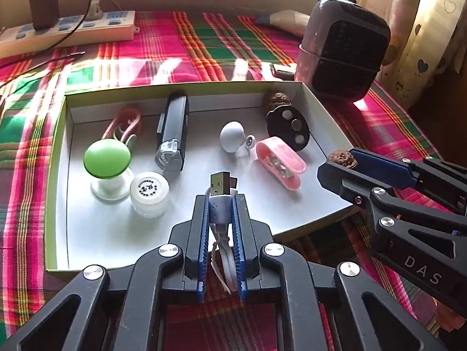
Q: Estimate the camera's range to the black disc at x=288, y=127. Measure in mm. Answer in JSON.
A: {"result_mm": 226}
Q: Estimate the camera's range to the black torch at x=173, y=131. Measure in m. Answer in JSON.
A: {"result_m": 0.185}
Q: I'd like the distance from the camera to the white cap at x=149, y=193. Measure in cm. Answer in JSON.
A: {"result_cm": 15.5}
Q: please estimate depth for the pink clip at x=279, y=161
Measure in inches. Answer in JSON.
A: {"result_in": 7.9}
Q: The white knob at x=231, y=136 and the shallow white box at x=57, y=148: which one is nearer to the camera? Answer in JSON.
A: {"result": "shallow white box"}
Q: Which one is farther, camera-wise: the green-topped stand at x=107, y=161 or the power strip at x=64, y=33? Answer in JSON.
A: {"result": "power strip"}
